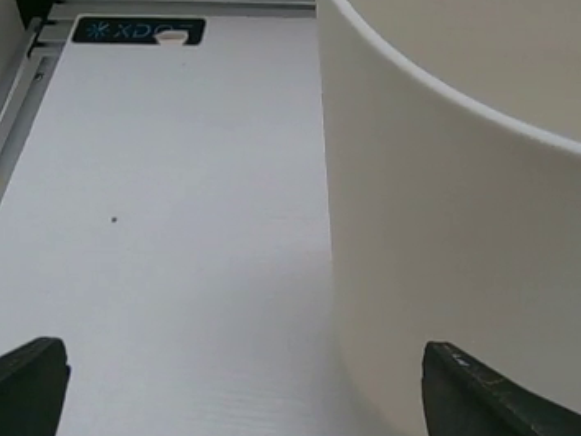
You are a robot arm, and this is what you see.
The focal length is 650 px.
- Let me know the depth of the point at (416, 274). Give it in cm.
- I'd say 20.6 centimeters.
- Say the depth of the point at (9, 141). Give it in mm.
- Around 499 millimeters.
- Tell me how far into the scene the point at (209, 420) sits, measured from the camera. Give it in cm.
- 34.6 centimeters from the camera.
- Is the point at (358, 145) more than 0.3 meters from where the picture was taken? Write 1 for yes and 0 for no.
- 0
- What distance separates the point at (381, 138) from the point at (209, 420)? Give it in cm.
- 22.8 centimeters
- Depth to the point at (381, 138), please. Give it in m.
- It's 0.173 meters away.
